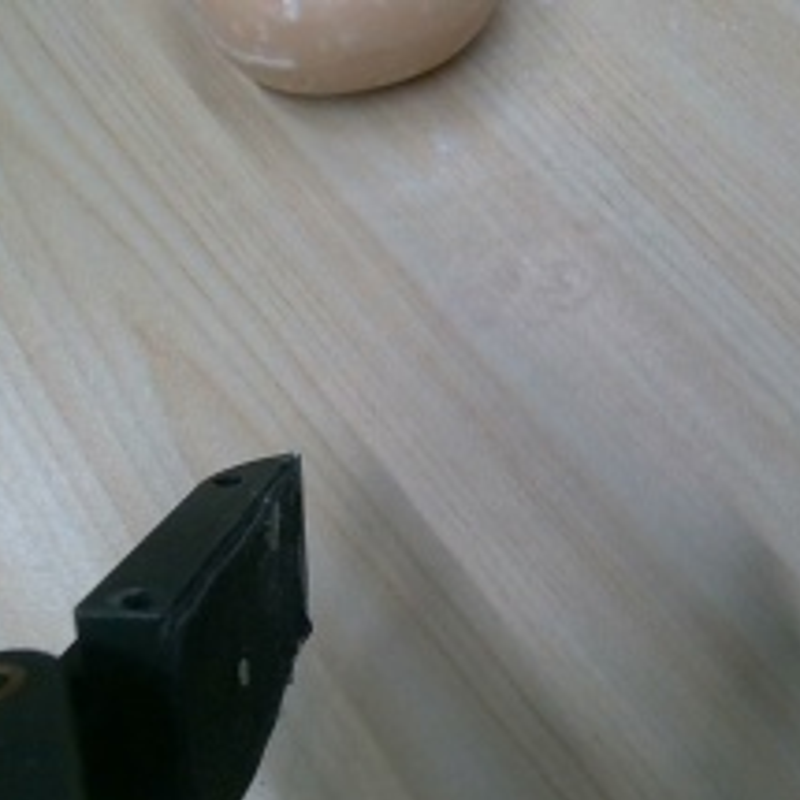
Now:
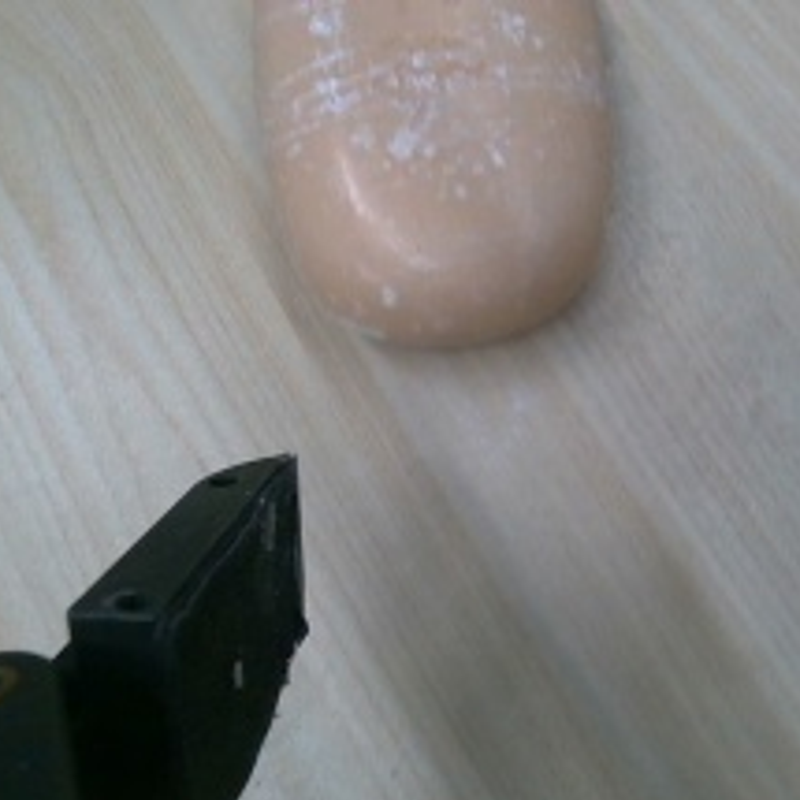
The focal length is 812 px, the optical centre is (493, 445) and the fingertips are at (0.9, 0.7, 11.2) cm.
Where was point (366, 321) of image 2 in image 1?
[271, 48]
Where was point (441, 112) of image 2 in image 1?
out of view
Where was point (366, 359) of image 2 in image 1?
[278, 121]
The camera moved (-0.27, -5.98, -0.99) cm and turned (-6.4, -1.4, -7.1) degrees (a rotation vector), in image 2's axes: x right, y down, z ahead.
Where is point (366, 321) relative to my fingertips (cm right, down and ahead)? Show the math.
Match in image 1: (271, 48)
Lens distortion: small
With the camera's turn undone = (271, 48) rotated by (6.4, 1.4, 7.1) degrees = (338, -94)
Parallax in y = -94 - 321 = -415 px
Pixels from centre = -94 - 445 = -539 px
Depth = (focal length * move down - pixels from centre * move ahead) / parallax = (812 * (-5.98) - (-539) * (-0.99)) / (-415) = (-4855.76 - 533.61) / (-415) = -5389.37 / (-415) = 13.0 cm
Right of the camera = (x - centre x) * depth / focal length = (366 - 493) * 13.0 / 812 = -2.0 cm
Down from the camera = (y - centre y) * depth / focal length = (321 - 445) * 13.0 / 812 = -2.0 cm
Offset = (right, down, depth) - fingertips = (-2.0, -2.0, 13.0) - (0.9, 0.7, 11.2) = (-2.9, -2.7, 1.8) cm
Is that point where the fingertips would close? no
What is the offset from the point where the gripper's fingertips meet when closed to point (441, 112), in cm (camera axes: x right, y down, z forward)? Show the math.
Match in image 1: out of view, so can't triangulate
Estimated depth ~ 12.1 cm
Right of the camera = (x - centre x) * depth / focal length = (441 - 493) * 12.1 / 812 = -0.8 cm
Down from the camera = (y - centre y) * depth / focal length = (112 - 445) * 12.1 / 812 = -5.0 cm
Offset = (right, down, depth) - fingertips = (-0.8, -5.0, 12.1) - (0.9, 0.7, 11.2) = (-1.7, -5.7, 0.9) cm
Is that point where the fingertips would close? no
